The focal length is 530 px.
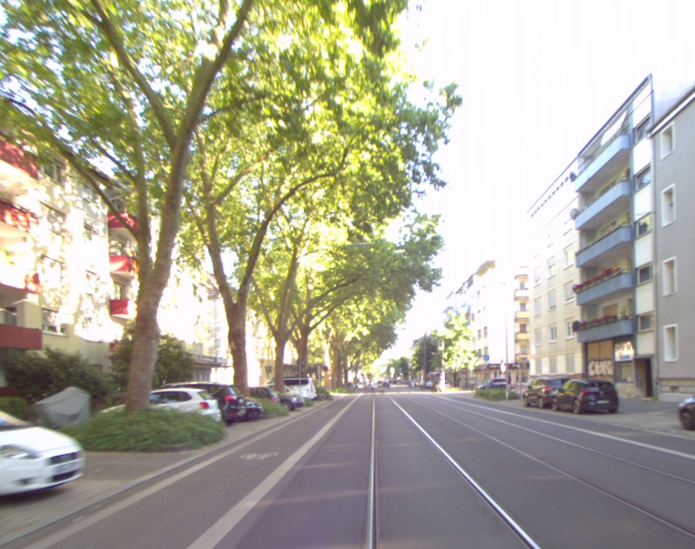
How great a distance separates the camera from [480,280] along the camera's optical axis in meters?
76.4

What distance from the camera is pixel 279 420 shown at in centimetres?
2315

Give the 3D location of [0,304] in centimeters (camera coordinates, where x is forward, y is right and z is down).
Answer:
(2699, -1676, 170)

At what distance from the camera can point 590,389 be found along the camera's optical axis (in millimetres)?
22012

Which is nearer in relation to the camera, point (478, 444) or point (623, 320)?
point (478, 444)

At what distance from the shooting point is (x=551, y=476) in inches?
315

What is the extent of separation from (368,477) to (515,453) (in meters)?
4.01

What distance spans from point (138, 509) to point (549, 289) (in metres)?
43.7

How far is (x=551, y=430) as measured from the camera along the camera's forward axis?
49.1 feet

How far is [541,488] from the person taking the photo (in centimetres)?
714

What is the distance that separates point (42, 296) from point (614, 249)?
32921mm

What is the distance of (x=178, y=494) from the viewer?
8.13 metres

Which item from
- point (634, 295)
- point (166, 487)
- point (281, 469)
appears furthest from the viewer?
point (634, 295)

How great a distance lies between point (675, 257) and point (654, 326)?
413 centimetres

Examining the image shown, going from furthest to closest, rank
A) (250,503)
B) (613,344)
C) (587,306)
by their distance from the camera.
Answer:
(587,306) > (613,344) > (250,503)

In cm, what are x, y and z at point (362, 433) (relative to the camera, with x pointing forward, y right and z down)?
(1555, 50, 483)

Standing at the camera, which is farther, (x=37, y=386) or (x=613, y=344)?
(x=613, y=344)

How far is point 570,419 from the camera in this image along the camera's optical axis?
738 inches

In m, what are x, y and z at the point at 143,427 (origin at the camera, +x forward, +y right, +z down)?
(13.19, -5.12, 3.90)

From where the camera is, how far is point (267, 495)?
762 centimetres

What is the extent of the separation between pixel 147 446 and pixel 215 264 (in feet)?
45.5

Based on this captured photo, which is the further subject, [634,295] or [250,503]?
[634,295]

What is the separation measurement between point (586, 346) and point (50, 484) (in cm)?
3694
